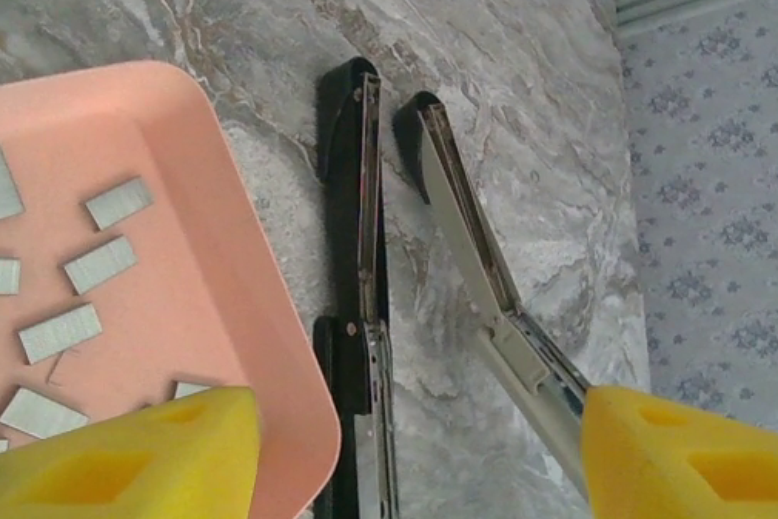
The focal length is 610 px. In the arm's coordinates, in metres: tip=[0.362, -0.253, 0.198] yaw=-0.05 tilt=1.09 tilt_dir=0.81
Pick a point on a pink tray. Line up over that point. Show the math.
Pink tray: at (204, 311)
Going straight down, the gripper lands at: (13, 393)
Gap right in the image ~ 0.070 m
Gap up in the image ~ 0.033 m
Image right, in the arm's axes = (cos(yaw), sin(yaw)) = (cos(-0.05), sin(-0.05)) = (0.999, -0.050)
Image up, in the arm's axes = (-sin(yaw), cos(yaw)) = (0.050, 0.999)
Move = gap right * image right + gap up * image up = 0.070 * (0.999, -0.050) + 0.033 * (0.050, 0.999) = (0.072, 0.029) m
New position = tip + move = (0.362, -0.253) + (0.072, 0.029) = (0.434, -0.224) m
Distance to move = sqrt(0.072**2 + 0.029**2) = 0.078 m
Lined up to begin with (within 0.02 m)? 0.078 >= 0.02, so no
